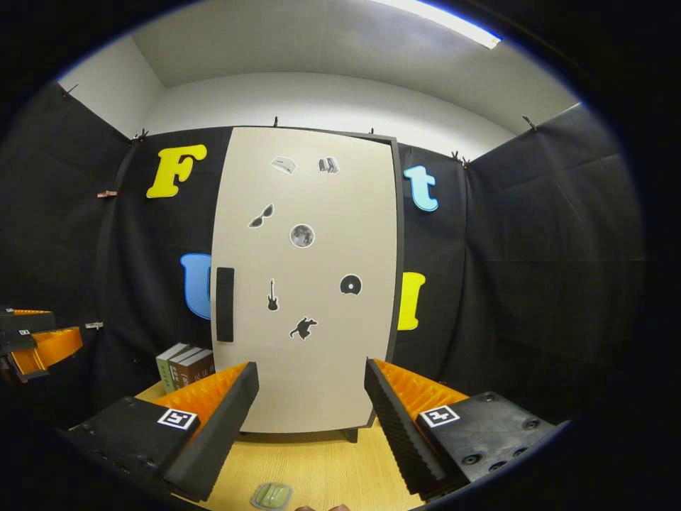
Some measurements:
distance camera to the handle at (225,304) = 33.2 cm
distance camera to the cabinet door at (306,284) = 39.1 cm
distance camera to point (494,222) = 91.2 cm
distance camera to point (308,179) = 39.9 cm
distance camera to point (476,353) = 87.8 cm
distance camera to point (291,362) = 37.2 cm
